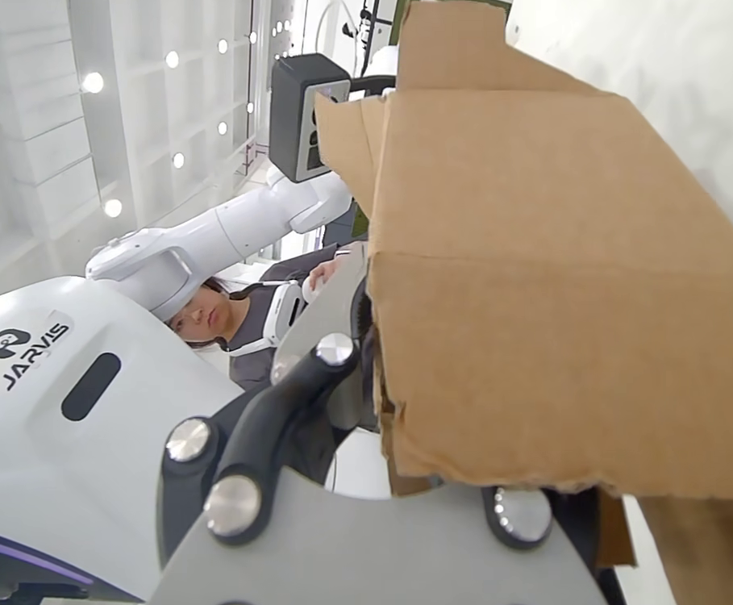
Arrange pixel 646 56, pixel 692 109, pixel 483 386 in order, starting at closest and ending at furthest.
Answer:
pixel 483 386, pixel 692 109, pixel 646 56

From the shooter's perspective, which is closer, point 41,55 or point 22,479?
point 22,479

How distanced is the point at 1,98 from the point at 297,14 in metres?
4.203

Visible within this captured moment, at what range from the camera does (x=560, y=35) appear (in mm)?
338

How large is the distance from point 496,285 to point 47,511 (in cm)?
41.0

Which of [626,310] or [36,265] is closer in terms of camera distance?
[626,310]

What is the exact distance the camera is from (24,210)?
4.253 m

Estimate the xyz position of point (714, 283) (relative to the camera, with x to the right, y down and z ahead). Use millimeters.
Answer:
(70, -3, 69)

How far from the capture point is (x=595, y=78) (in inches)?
11.10

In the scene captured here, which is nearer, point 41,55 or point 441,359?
point 441,359

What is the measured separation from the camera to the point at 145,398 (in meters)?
0.402

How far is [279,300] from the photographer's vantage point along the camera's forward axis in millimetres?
973

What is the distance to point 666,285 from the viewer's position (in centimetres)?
7.0

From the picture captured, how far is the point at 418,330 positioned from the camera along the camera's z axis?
2.83 inches

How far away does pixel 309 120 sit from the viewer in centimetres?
19.1

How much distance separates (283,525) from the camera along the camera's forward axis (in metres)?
0.063

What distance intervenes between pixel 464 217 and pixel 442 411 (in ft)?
0.137

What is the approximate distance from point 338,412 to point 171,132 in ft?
21.189

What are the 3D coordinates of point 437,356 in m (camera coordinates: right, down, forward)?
(0.013, 0.009, 0.070)

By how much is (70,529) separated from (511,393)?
413mm

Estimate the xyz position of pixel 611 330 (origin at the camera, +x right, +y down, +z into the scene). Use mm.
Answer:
(46, 6, 69)

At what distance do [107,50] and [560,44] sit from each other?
5537 mm

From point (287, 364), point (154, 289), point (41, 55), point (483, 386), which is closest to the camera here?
point (483, 386)
